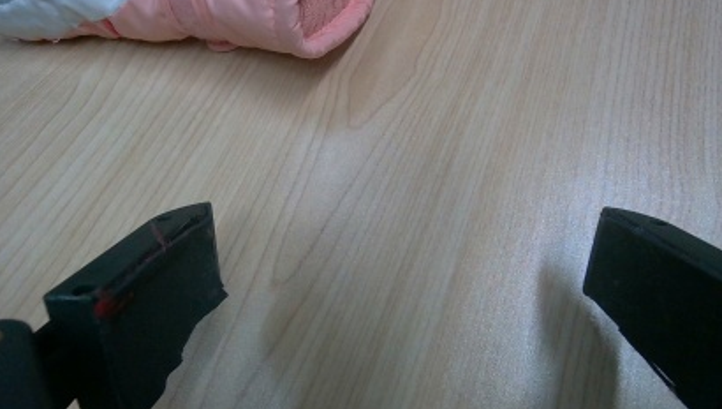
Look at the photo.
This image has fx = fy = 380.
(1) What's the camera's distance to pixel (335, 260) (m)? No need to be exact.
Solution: Pixel (335, 260) sits about 0.11 meters away.
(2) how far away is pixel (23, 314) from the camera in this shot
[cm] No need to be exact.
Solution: Approximately 12 centimeters.
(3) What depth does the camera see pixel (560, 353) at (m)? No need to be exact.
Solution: Estimated at 0.09 meters.
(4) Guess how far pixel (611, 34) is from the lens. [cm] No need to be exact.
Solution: Depth: 14 centimeters.
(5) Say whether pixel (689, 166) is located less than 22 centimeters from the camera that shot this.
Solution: yes
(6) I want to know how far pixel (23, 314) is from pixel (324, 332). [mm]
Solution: 98 millimeters
